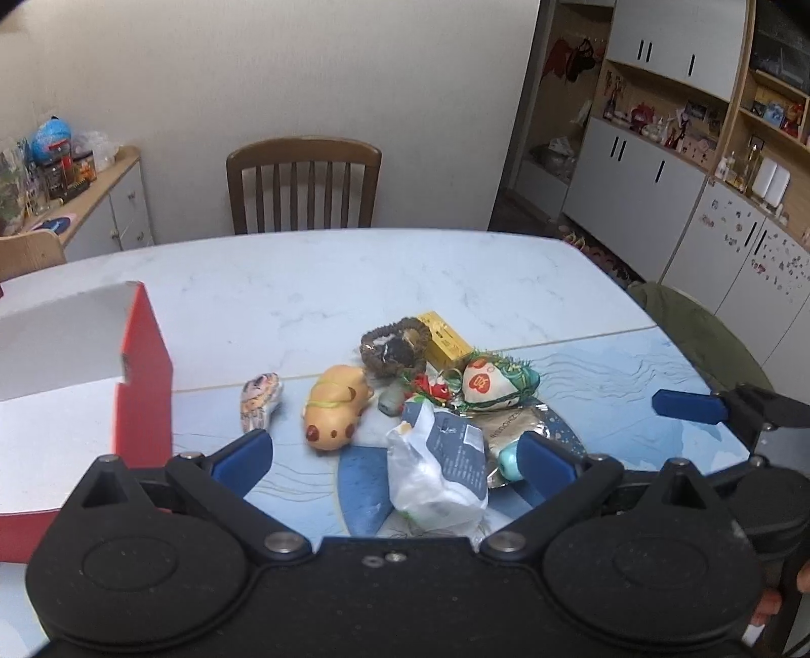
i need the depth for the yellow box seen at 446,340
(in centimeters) 38.3 centimeters.
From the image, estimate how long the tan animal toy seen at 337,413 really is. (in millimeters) 76 millimeters.
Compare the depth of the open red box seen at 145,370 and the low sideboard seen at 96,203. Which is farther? The low sideboard.
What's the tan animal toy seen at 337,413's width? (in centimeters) 4.7 centimeters.
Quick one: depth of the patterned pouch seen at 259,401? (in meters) 0.296 meters.
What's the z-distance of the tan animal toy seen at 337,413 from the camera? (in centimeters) 29.1 centimeters.
